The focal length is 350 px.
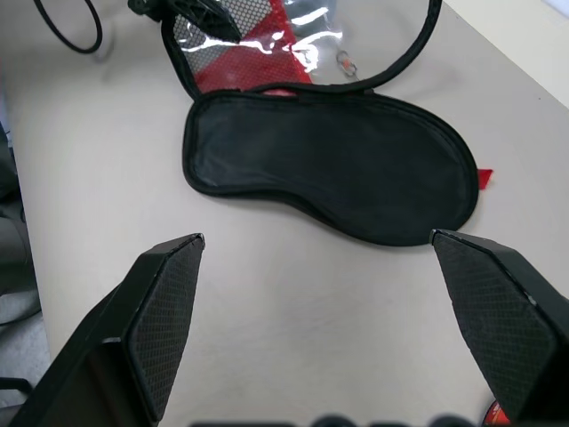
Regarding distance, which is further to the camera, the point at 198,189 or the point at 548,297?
the point at 198,189

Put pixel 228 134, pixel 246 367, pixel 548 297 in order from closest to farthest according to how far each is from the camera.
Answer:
1. pixel 548 297
2. pixel 246 367
3. pixel 228 134

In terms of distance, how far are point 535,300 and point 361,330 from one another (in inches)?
7.36

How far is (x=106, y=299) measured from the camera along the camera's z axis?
68 millimetres

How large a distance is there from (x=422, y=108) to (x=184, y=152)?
0.786 ft

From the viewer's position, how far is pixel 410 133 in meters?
0.330

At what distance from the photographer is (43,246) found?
9.66 inches

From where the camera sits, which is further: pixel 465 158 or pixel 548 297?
pixel 465 158

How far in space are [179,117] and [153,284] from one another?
0.870ft

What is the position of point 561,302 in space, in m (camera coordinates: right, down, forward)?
(0.052, 0.016, 0.063)

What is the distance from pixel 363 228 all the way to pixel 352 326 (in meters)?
0.077

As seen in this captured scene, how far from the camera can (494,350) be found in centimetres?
7.4

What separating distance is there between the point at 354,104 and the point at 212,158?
14.8 centimetres

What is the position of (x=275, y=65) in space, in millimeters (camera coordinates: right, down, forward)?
(-5, -148, 350)

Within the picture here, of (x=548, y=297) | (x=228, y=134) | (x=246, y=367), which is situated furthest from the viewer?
(x=228, y=134)

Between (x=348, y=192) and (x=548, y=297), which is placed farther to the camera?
(x=348, y=192)

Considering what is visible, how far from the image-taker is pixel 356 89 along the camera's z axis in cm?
34.3

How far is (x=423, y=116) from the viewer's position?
1.112 ft

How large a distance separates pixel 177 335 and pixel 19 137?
0.297 metres

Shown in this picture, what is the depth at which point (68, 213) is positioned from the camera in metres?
0.259

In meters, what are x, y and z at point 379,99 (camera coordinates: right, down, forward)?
(0.097, -0.112, 0.343)

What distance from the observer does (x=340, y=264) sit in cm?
26.2

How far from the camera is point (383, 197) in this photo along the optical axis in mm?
292
